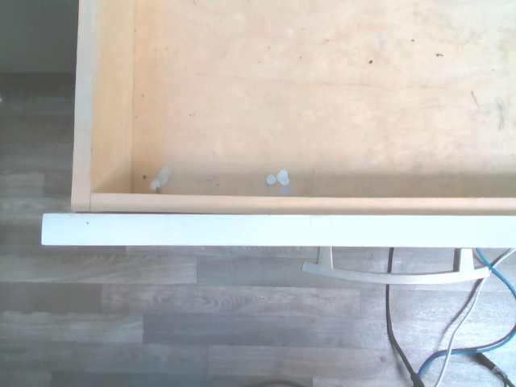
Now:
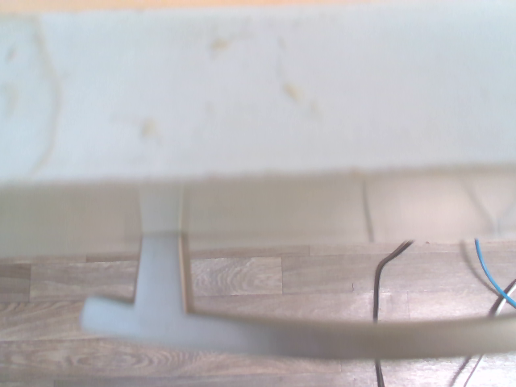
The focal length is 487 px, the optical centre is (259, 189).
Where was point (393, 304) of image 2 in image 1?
[403, 270]
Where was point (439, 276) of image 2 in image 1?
[440, 250]
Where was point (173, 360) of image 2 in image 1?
[233, 303]
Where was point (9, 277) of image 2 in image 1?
hidden
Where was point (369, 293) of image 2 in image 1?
[384, 260]
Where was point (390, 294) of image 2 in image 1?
[401, 262]
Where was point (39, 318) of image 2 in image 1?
[133, 267]
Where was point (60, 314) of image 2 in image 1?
[148, 265]
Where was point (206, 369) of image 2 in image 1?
[257, 311]
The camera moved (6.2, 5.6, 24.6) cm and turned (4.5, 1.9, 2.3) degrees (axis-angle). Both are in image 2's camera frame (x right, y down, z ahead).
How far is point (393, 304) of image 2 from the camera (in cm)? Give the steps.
Match in image 1: (403, 270)
Lens distortion: small
With the camera's turn undone = (403, 270) rotated by (-4.5, -1.9, -2.3) degrees = (392, 303)
Parallax in x = 392 − 393 = -1 px, too small to triangulate
Depth by eye ≈ 85.7 cm
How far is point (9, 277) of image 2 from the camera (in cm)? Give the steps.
Match in image 1: hidden, so can't triangulate
Depth by eye ≈ 86.6 cm
